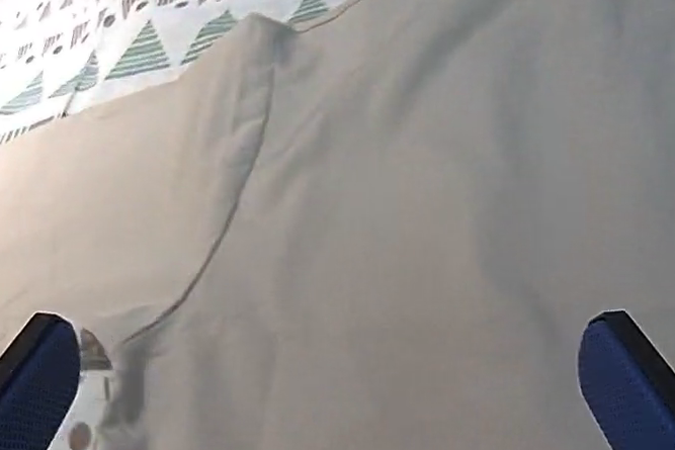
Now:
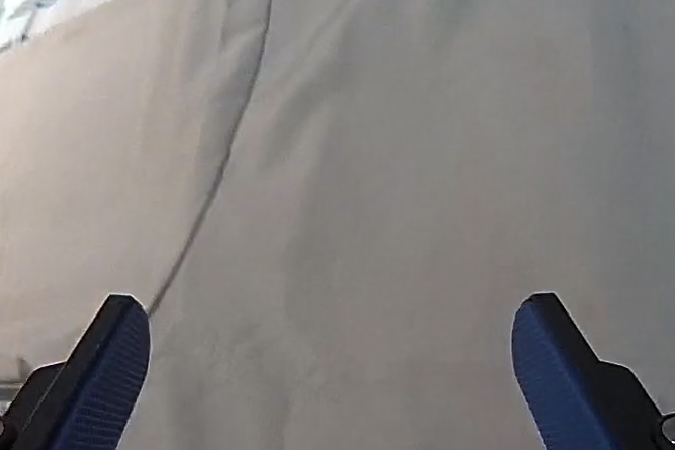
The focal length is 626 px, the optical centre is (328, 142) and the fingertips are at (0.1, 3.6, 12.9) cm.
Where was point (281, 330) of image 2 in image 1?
[271, 310]
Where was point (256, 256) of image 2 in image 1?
[255, 266]
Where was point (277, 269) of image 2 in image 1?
[269, 274]
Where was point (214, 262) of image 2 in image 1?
[225, 271]
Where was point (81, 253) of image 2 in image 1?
[122, 269]
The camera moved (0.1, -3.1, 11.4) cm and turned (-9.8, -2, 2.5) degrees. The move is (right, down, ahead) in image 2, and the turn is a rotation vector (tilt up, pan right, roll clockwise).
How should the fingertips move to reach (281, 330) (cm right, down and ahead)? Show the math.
Same point in image 1: (271, 310)
Lens distortion: small
Without the rotation = (271, 310) rotated by (9.8, 2, -2.5) degrees = (299, 201)
Parallax in y = 201 − 330 = -129 px
Pixels from centre = 201 − 142 = 59 px
Depth = (focal length × move down − pixels from centre × move ahead) / parallax = (626 × (-3.1) − 59 × 11.4) / (-129) = (-1940.6 − 672.6) / (-129) = -2613.2 / (-129) = 20.3 cm
Right of the camera ≈ -1.6 cm
Down from the camera ≈ 6.3 cm
Offset = (right, down, depth) − fingertips = (-1.6, 6.3, 20.3) − (0.1, 3.6, 12.9) = (-1.7, 2.7, 7.4) cm
Between the fingers? no
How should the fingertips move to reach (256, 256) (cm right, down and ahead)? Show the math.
Same point in image 1: (255, 266)
Lens distortion: small
Without the rotation = (255, 266) rotated by (9.8, 2, -2.5) degrees = (281, 160)
Parallax in y = 160 − 256 = -96 px
Pixels from centre = 160 − 142 = 18 px
Depth = (focal length × move down − pixels from centre × move ahead) / parallax = (626 × (-3.1) − 18 × 11.4) / (-96) = (-1940.6 − 205.2) / (-96) = -2145.8 / (-96) = 22.4 cm
Right of the camera = (x − centre x) × depth / focal length = (256 − 328) × 22.4 / 626 = -2.6 cm
Down from the camera = (y − centre y) × depth / focal length = (256 − 142) × 22.4 / 626 = 4.1 cm
Offset = (right, down, depth) − fingertips = (-2.6, 4.1, 22.4) − (0.1, 3.6, 12.9) = (-2.7, 0.5, 9.5) cm
Between the fingers? no
